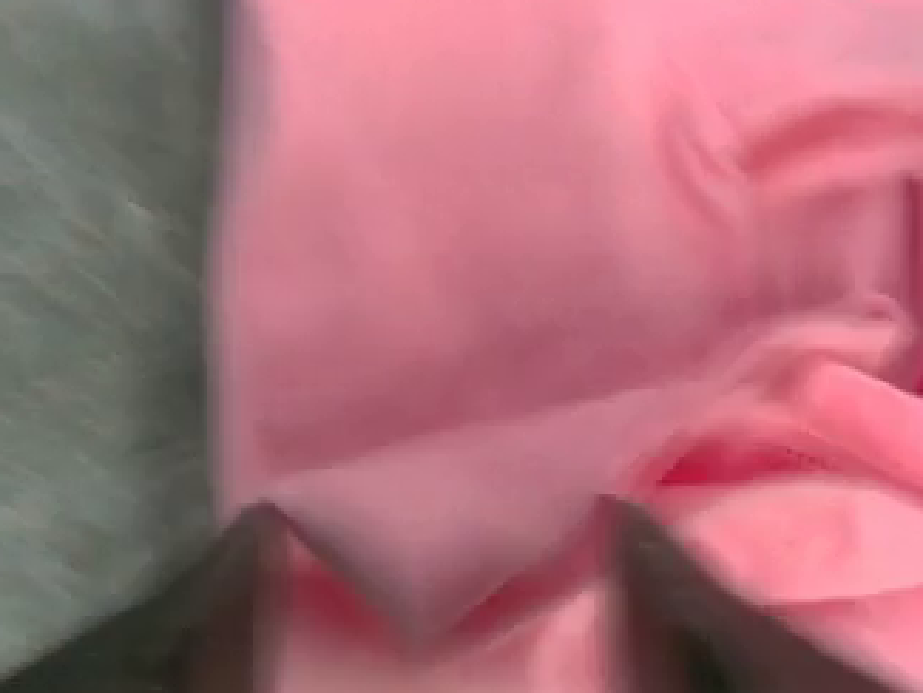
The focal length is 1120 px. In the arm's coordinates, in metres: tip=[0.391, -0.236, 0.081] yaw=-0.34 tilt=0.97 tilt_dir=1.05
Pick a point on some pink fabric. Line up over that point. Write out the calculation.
Pink fabric: at (722, 149)
Spot straight below the gripper: (391, 522)
Gap right in the picture ≈ 0.066 m
Gap up in the picture ≈ 0.069 m
Picture right, in the arm's axes = (cos(yaw), sin(yaw)) = (cos(-0.34), sin(-0.34)) = (0.943, -0.333)
Picture up, in the arm's axes = (-sin(yaw), cos(yaw)) = (0.333, 0.943)
Move = gap right × picture right + gap up × picture up = 0.066 × (0.943, -0.333) + 0.069 × (0.333, 0.943) = (0.085, 0.043) m
New position = tip + move = (0.391, -0.236) + (0.085, 0.043) = (0.476, -0.193) m
Length of the move = √(0.085² + 0.043²) = 0.095 m
Lined up before the move (within 0.02 m)? 0.095 ≥ 0.02, so no
